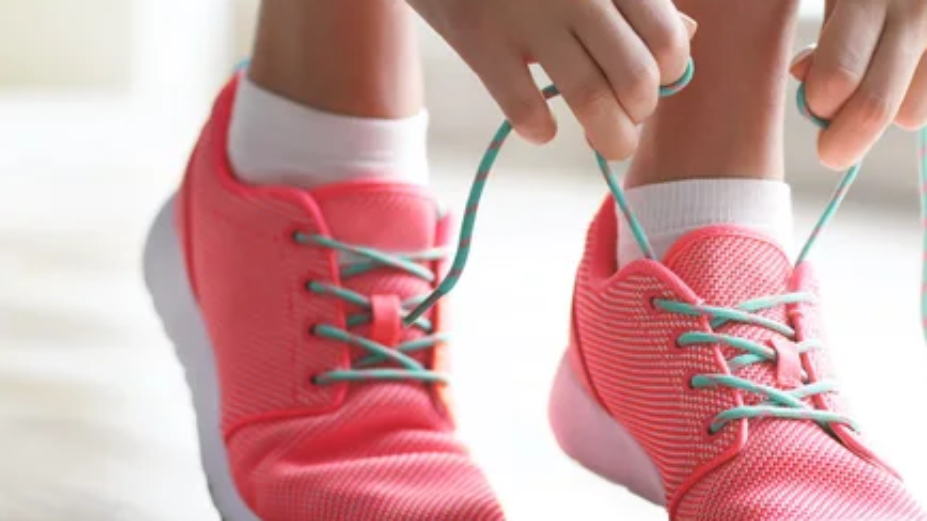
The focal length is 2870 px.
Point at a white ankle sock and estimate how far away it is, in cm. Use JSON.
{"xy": [319, 144], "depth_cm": 128.5}
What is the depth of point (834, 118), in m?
1.102
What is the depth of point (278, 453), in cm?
122.4
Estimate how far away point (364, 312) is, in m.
1.259
